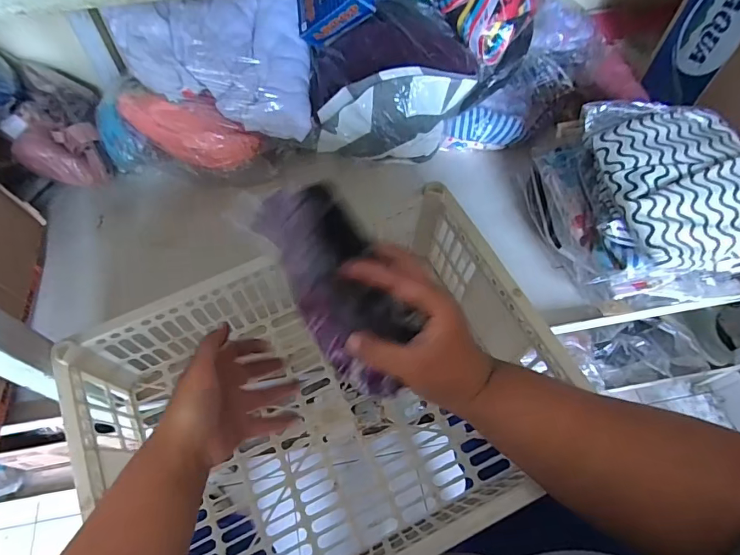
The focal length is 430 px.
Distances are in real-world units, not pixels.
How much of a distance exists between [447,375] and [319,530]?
257mm

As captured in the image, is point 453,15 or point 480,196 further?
point 480,196

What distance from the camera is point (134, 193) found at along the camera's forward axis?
71.6 centimetres

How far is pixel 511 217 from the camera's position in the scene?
70.9 cm

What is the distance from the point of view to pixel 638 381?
0.981 metres

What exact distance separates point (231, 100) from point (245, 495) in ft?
1.718

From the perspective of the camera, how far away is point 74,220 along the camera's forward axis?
682 mm

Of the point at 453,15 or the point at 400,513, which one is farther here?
the point at 453,15

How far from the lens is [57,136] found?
25.37 inches

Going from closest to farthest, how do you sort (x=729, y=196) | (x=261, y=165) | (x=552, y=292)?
(x=729, y=196) → (x=552, y=292) → (x=261, y=165)

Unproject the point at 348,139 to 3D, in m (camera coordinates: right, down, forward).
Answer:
(-0.036, -0.213, 0.682)

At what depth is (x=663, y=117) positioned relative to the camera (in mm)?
597

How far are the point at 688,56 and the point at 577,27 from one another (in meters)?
0.168

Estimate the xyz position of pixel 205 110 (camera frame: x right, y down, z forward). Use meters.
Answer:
(-0.245, -0.246, 0.634)

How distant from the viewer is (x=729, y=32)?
64.8 centimetres

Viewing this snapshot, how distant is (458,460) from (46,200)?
0.759 metres

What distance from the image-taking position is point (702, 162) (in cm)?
55.2

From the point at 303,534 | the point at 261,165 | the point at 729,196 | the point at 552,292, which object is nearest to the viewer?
the point at 303,534

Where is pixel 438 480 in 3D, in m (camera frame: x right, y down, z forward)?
(0.073, 0.218, 0.461)

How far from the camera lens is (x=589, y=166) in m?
0.600

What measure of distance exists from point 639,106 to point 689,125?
0.062 meters

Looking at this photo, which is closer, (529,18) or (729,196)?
(729,196)

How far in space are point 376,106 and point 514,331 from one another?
0.384 meters
